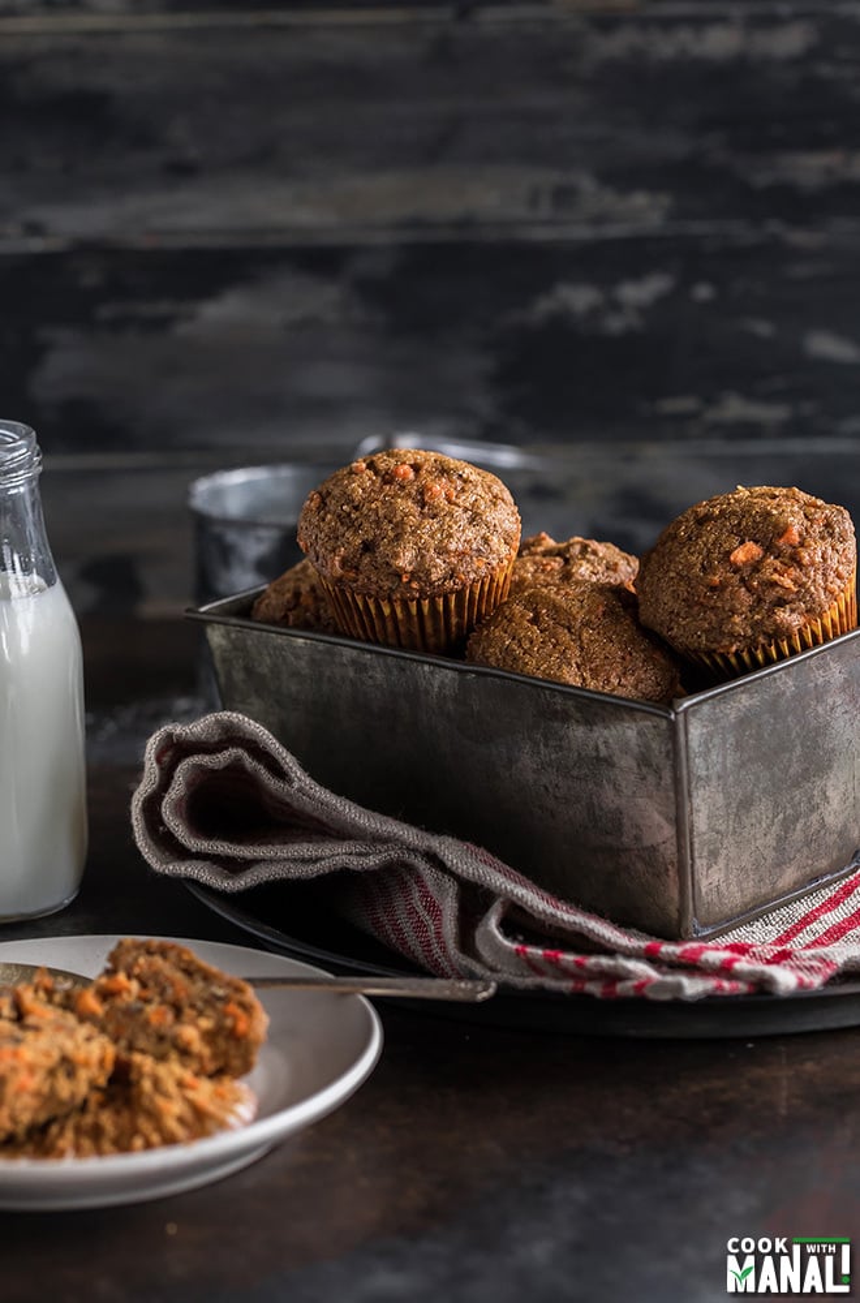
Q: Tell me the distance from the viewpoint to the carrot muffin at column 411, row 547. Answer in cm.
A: Around 76.4 centimetres
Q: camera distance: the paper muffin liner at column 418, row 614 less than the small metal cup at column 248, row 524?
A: Yes
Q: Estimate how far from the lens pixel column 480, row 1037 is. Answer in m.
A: Around 0.693 metres
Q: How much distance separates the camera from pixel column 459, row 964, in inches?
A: Around 27.6 inches
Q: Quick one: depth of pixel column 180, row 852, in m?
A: Around 0.769 metres
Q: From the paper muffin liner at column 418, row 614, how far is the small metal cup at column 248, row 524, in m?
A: Around 0.226 metres
